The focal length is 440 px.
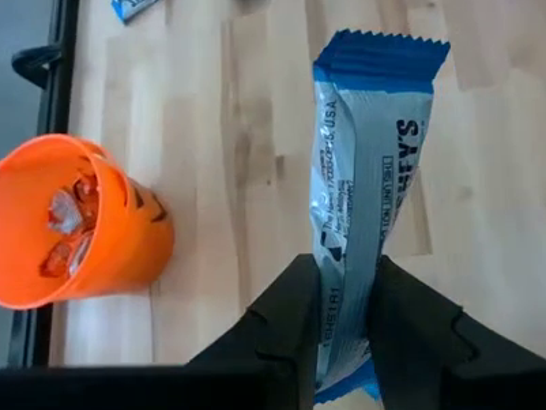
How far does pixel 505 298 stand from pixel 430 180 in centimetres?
10.9

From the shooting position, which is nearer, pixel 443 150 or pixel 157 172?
pixel 443 150

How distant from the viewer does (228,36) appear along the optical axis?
48.7cm

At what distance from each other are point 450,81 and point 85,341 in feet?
1.438

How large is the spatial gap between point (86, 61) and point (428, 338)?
603 millimetres

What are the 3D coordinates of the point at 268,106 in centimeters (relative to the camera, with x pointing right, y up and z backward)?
(-0.3, 9.9, -44.4)

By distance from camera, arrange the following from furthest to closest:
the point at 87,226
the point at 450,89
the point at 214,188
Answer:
the point at 214,188 > the point at 87,226 > the point at 450,89

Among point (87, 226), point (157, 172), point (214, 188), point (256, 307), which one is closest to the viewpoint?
point (256, 307)

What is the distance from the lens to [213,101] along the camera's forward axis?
475 mm

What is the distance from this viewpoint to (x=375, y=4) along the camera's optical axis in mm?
422

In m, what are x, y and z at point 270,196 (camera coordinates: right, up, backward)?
(-0.002, 0.008, -0.420)

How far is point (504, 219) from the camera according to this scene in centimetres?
33.2

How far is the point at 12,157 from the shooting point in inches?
15.98

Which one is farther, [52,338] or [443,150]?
[52,338]

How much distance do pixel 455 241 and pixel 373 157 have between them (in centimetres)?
28.8

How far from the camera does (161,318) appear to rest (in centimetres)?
43.9

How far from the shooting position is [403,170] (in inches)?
3.56

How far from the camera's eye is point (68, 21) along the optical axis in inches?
23.12

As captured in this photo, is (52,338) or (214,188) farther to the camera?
(52,338)

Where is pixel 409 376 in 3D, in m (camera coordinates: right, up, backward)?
(0.023, -0.029, -0.072)

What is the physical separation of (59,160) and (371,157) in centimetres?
40.0

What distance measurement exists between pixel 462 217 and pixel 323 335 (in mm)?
290

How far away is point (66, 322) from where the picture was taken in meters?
0.486
